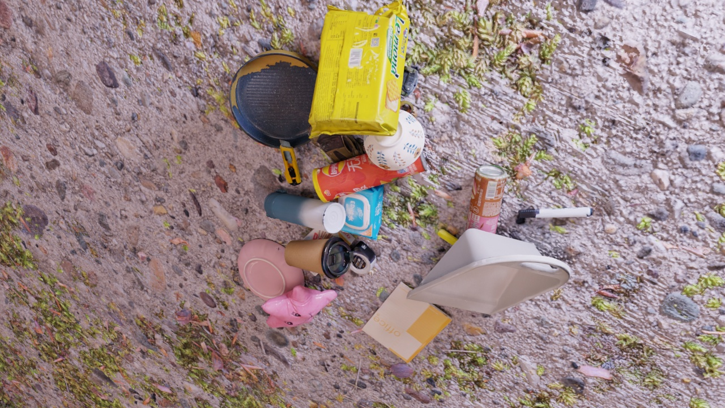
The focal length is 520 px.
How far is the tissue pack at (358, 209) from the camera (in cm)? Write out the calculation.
Edges: (375, 186), (375, 240)
Physical span across the view ≈ 11.3 cm
Apparent span = 240 - 186 = 54 px
Distance = focal length * physical span / apparent span = 520 * 11.3 / 54 = 108.8 cm
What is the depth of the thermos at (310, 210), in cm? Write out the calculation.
Edges: (264, 200), (345, 221)
Physical span across the view ≈ 18.1 cm
Apparent span = sqrt((345 - 264)^2 + (221 - 200)^2) = 84 px
Distance = focal length * physical span / apparent span = 520 * 18.1 / 84 = 112.0 cm
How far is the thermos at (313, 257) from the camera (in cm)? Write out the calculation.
Edges: (284, 257), (349, 257)
Physical span across the view ≈ 14.6 cm
Apparent span = 349 - 284 = 65 px
Distance = focal length * physical span / apparent span = 520 * 14.6 / 65 = 116.8 cm
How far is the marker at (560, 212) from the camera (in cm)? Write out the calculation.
Edges: (518, 214), (592, 211)
Physical span across the view ≈ 13.8 cm
Apparent span = sqrt((592 - 518)^2 + (214 - 211)^2) = 74 px
Distance = focal length * physical span / apparent span = 520 * 13.8 / 74 = 97.0 cm
